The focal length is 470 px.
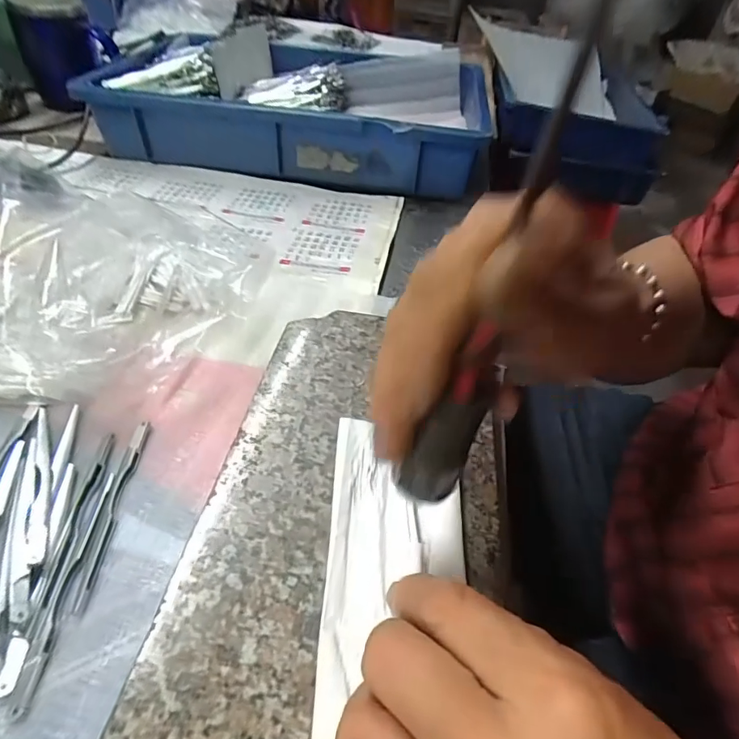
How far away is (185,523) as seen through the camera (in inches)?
9.09

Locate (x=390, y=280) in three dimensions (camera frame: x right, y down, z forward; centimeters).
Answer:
(1.8, -7.5, 39.5)

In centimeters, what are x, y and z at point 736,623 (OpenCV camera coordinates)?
(19.2, 13.3, 24.3)

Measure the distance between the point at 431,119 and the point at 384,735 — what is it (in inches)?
29.58

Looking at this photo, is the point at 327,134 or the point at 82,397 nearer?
the point at 82,397

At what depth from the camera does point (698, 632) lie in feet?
0.860

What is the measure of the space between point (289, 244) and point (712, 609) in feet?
1.308

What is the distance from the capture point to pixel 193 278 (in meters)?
0.358

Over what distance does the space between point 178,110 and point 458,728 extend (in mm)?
547

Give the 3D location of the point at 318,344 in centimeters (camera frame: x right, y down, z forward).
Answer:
(-3.1, -1.5, 28.9)

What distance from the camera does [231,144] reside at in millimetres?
496

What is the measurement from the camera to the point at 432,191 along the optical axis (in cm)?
50.7

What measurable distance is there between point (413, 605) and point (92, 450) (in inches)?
7.83

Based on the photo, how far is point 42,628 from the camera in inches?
7.58

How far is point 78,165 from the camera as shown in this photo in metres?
0.518

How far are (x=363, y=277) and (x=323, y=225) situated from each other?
9.8cm

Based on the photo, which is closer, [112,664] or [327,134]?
[112,664]

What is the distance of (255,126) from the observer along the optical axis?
47.4 cm

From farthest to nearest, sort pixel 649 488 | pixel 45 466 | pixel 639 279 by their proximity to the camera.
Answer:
pixel 649 488 > pixel 45 466 > pixel 639 279

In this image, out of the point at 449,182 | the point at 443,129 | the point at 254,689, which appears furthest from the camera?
the point at 449,182

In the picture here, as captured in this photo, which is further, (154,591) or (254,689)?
(154,591)

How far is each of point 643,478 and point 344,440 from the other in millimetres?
245

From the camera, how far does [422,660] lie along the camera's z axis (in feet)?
0.429
